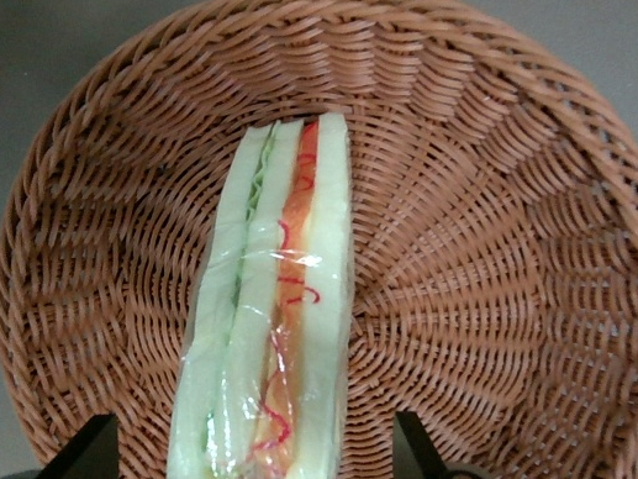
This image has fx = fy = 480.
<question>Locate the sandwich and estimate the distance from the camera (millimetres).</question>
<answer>(272,316), 148mm</answer>
